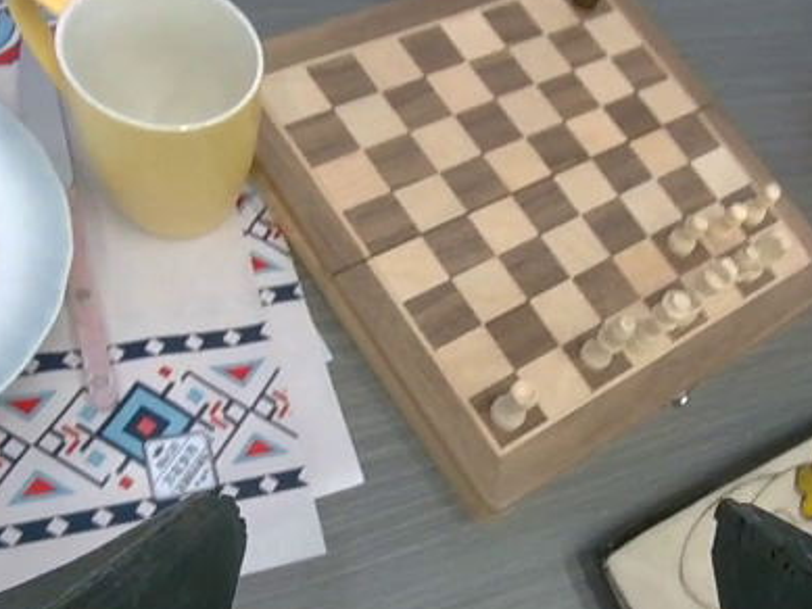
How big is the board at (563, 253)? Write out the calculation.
Physical size ≈ 28.4 cm
Endpoints: (393, 3), (665, 403)
Apparent size = √((665 − 393)² + (403 − 3)²) = 484 px
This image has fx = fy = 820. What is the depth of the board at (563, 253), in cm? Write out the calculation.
Depth = focal length × physical size ÷ apparent size = 820 × 28.4 ÷ 484 = 48.1 cm
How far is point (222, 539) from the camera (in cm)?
13.9
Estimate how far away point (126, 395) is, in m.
0.38
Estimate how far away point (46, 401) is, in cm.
37.0
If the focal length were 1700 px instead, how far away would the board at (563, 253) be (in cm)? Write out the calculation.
Depth = focal length × physical size ÷ apparent size = 1700 × 28.4 ÷ 484 = 99.8 cm
